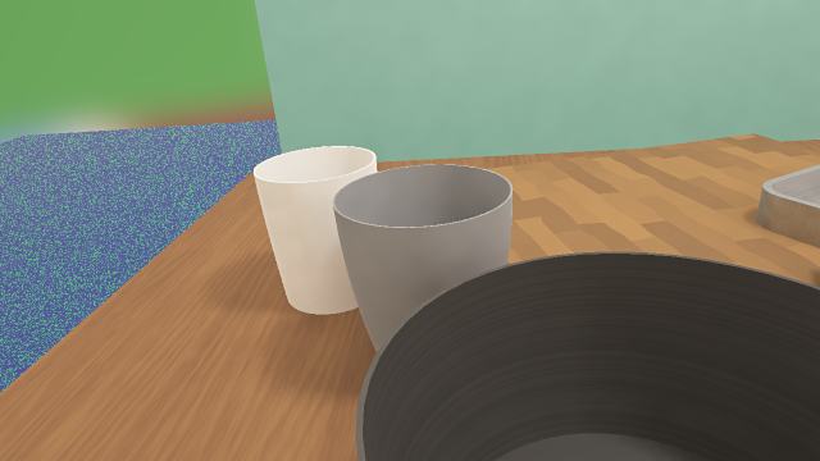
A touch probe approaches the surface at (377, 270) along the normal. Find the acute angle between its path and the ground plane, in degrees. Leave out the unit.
4
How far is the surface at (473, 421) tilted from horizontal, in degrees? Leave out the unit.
76
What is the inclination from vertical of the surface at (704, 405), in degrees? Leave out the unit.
14
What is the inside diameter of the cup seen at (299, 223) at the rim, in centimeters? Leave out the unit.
8
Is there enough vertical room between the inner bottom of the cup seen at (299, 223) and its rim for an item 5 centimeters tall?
yes
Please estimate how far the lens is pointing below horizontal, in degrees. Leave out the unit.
24
